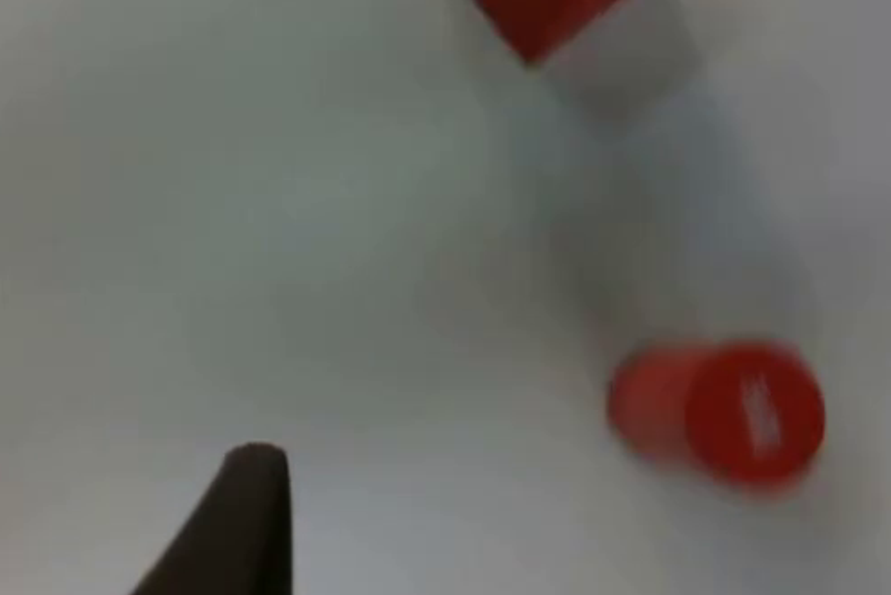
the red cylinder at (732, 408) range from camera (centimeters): 21.8
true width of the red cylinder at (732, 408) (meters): 0.026
